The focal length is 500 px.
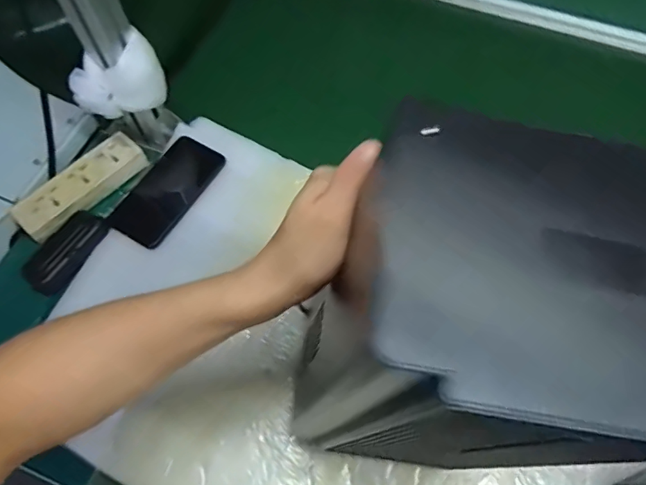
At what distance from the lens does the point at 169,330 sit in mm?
339

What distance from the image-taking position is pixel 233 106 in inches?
34.26

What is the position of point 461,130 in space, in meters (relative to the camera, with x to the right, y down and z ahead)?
(0.065, -0.052, 0.235)

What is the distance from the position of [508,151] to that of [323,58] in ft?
2.320

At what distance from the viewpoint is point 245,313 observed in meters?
0.330

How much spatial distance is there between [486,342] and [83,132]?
65.6 centimetres

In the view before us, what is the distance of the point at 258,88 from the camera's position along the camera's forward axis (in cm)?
87.6

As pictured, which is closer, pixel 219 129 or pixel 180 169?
pixel 219 129

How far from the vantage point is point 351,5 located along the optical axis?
839mm

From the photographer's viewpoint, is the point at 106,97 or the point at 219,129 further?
the point at 219,129

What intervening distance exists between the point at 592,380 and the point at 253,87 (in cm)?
76.3

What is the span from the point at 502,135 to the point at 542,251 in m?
0.058

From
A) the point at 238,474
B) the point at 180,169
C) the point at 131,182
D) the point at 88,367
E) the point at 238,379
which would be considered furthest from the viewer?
the point at 180,169

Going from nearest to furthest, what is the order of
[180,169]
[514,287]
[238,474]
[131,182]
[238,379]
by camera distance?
[514,287], [238,474], [238,379], [131,182], [180,169]

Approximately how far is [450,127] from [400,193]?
39 millimetres

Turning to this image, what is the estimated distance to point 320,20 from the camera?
848 mm

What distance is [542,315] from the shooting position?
0.786ft

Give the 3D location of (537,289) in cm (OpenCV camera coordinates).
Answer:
(10.4, 2.3, 24.0)

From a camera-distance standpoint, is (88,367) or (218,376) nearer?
(88,367)

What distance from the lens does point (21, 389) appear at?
0.329 meters

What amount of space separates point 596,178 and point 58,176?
63.3cm

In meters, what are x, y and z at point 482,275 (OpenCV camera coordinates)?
(0.079, 0.016, 0.248)

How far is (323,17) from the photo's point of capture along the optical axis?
845 millimetres
